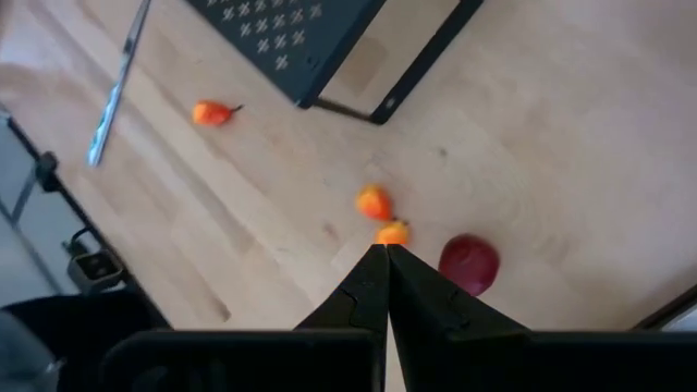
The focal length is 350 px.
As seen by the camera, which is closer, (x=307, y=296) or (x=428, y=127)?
(x=428, y=127)

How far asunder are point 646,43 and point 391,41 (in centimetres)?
18.1

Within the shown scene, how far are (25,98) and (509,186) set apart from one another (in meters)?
0.69

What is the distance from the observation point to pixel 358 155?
327 mm

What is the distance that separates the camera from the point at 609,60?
0.24m

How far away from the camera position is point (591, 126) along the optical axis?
0.825ft

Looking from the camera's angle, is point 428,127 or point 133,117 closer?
point 428,127

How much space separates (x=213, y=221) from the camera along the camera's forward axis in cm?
40.6

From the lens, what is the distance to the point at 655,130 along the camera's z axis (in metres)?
0.24

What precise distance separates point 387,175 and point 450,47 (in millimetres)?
119

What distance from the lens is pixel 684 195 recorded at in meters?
0.23

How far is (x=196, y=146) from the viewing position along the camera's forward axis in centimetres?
40.4

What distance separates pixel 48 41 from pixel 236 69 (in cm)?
34.1

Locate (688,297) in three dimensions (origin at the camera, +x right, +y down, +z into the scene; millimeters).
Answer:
(229, 68, 234)

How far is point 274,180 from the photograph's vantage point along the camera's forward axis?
1.202 ft

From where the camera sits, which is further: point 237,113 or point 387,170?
point 237,113

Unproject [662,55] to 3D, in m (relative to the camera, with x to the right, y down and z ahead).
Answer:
(0.209, -0.095, 0.232)
